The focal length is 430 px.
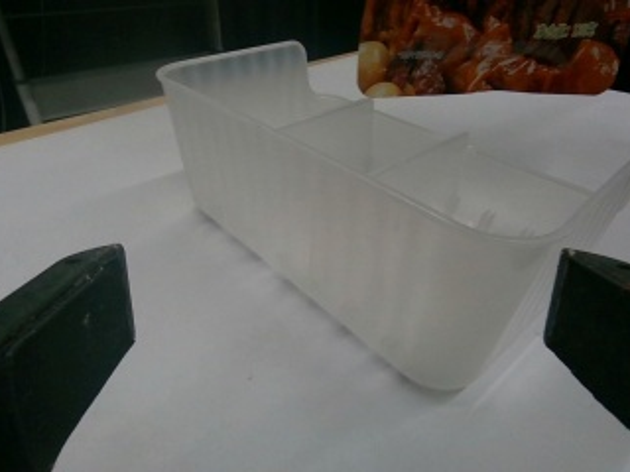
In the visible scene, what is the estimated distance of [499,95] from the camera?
0.523m

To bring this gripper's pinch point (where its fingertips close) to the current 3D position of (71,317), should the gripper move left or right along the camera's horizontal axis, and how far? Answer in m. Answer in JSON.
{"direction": "left", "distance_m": 0.046}

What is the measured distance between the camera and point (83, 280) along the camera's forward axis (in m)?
0.075

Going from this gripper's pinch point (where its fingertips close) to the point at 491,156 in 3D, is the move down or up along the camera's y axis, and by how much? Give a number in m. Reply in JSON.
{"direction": "up", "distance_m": 0.055}

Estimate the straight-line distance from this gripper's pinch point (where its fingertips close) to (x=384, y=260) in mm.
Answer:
57

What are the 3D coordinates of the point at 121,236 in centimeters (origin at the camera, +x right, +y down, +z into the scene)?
(-12.6, 0.1, 27.2)

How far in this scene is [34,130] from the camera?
41.8 centimetres

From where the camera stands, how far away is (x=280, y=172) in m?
0.192

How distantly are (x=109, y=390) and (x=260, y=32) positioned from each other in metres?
1.697

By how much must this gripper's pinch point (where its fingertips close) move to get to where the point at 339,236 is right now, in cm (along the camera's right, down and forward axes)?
(0.5, -0.7, 6.8)

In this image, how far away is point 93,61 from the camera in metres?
1.524

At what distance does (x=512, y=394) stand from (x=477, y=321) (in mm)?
64

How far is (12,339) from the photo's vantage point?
5.9 centimetres

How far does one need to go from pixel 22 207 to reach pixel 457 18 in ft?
1.038

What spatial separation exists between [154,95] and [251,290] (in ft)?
5.714

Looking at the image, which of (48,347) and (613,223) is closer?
(48,347)

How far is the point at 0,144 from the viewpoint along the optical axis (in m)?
0.393

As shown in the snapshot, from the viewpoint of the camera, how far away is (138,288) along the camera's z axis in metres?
0.236

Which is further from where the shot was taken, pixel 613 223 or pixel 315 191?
pixel 613 223

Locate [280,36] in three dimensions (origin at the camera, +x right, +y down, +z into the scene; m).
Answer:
(-0.135, -0.772, 1.642)

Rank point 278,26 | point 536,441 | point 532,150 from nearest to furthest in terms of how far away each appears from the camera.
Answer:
point 536,441 < point 532,150 < point 278,26

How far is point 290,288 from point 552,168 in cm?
26.5

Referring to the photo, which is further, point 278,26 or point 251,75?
point 278,26

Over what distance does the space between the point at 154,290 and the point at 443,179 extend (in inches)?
7.26

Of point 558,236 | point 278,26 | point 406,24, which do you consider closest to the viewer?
point 558,236

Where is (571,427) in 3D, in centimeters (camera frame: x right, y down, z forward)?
(10.7, 8.0, 18.1)

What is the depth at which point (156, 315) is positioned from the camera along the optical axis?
0.220 meters
